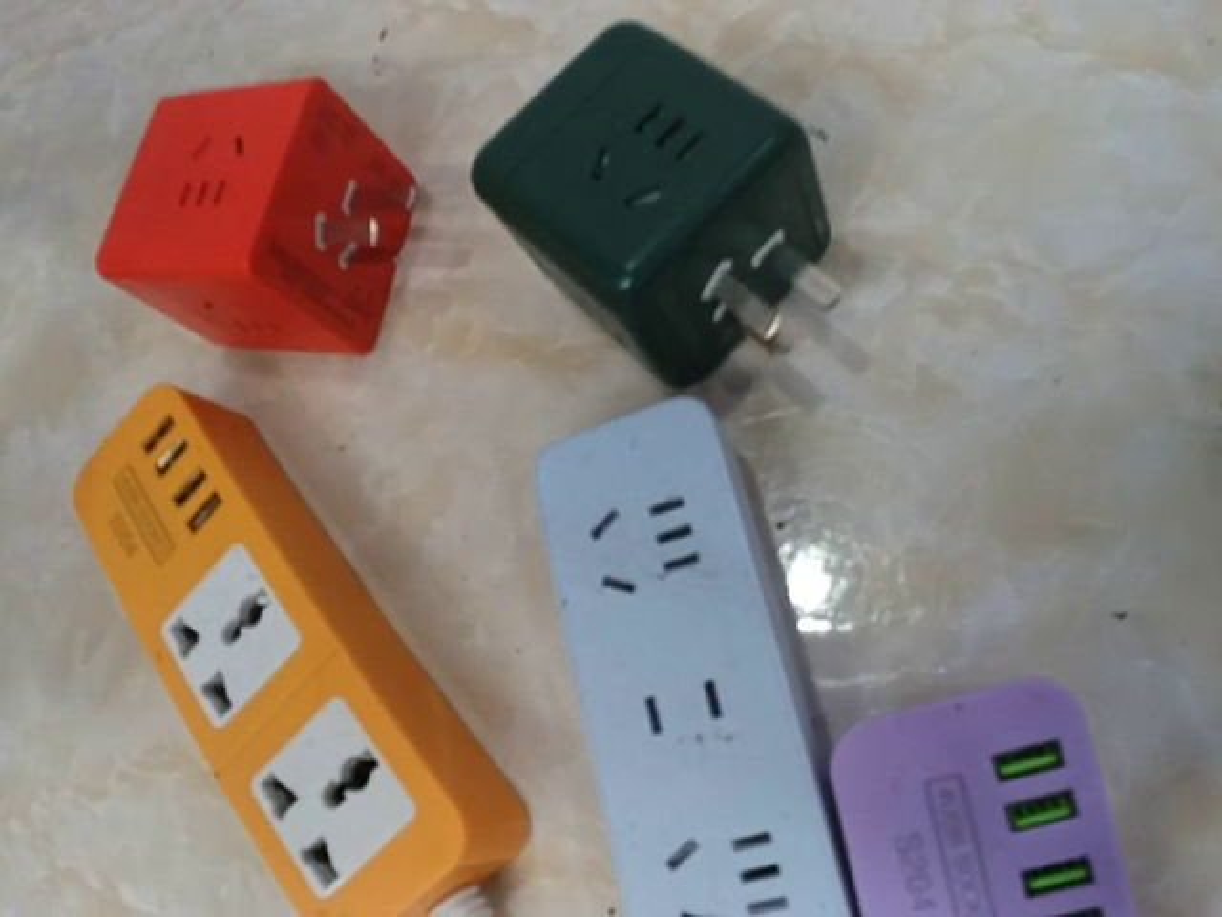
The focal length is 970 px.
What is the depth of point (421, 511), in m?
0.256
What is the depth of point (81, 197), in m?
0.349
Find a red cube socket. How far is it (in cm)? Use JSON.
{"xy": [260, 220], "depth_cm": 22.6}
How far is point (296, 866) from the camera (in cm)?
20.6
